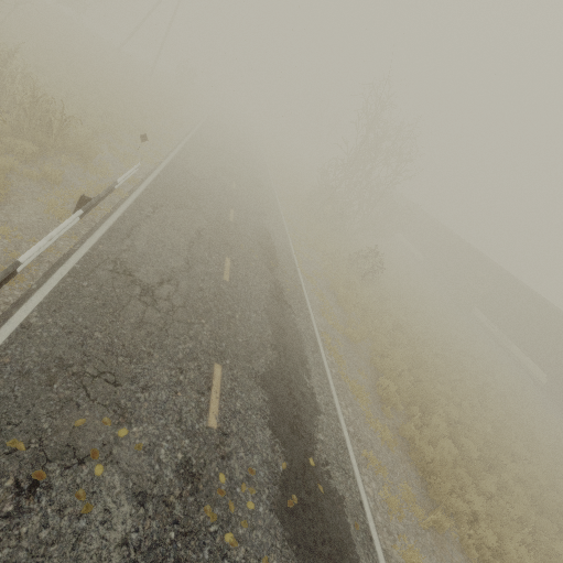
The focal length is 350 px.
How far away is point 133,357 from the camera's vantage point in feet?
20.9

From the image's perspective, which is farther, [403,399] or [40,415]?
[403,399]

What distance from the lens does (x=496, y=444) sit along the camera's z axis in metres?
14.3

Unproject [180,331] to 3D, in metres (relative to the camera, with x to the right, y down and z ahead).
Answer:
(-2.22, 1.06, 7.66)

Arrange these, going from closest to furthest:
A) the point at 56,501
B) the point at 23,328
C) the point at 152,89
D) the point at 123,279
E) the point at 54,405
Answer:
the point at 56,501, the point at 54,405, the point at 23,328, the point at 123,279, the point at 152,89

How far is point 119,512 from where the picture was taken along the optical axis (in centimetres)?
446

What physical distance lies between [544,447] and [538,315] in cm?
1310

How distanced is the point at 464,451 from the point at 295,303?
7.31 meters

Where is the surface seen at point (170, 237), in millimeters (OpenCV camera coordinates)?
(-3443, -1381, 10637)

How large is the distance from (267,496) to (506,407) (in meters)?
16.8

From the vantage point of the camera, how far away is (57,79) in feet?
52.0

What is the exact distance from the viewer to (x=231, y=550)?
4.98m

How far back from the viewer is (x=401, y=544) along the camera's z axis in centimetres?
742

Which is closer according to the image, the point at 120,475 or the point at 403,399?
the point at 120,475

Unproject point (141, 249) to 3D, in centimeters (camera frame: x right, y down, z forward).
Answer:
(-375, -87, 922)

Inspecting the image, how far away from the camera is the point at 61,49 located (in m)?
20.8

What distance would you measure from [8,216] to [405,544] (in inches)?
425

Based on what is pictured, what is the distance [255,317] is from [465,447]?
8.31 m

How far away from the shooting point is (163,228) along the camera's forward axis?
427 inches

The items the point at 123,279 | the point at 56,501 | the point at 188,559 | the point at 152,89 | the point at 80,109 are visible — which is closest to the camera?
the point at 56,501

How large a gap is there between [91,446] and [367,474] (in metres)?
6.09

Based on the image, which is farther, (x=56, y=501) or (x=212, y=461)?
(x=212, y=461)

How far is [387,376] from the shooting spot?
1219cm
